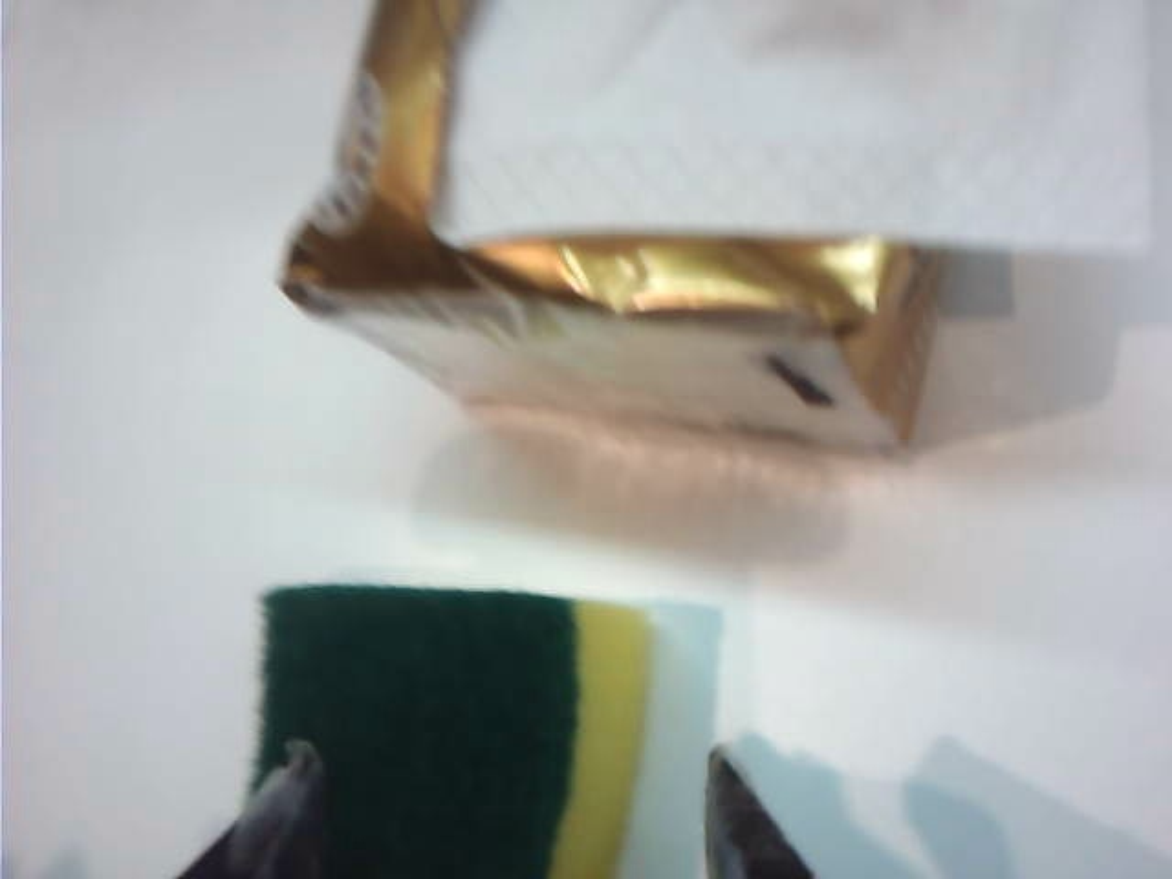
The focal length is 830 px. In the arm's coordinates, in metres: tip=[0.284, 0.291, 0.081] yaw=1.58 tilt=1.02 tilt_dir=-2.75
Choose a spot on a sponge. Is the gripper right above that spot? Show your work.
Sponge: at (469, 718)
Where the gripper would land: (721, 762)
Gap right in the picture ≈ -0.033 m
Gap up in the picture ≈ 0.006 m
Picture right, in the arm's axes = (cos(yaw), sin(yaw)) = (cos(1.58), sin(1.58)) = (-0.009, 1.000)
Picture up, in the arm's axes = (-sin(yaw), cos(yaw)) = (-1.000, -0.009)
Move = gap right × picture right + gap up × picture up = -0.033 × (-0.009, 1.000) + 0.006 × (-1.000, -0.009) = (-0.006, -0.033) m
Goal = tip + move = (0.284, 0.291) + (-0.006, -0.033) = (0.278, 0.258) m
Distance to move = √((-0.006)² + (-0.033)²) = 0.034 m
Lined up (within 0.02 m)? 0.034 ≥ 0.02, so no
